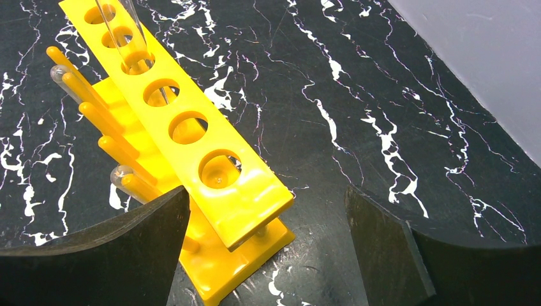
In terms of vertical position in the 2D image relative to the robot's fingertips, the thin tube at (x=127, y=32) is further up.
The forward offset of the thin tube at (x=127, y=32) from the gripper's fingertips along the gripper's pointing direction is 8.2cm.
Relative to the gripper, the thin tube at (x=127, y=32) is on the left.
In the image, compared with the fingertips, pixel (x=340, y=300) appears lower.
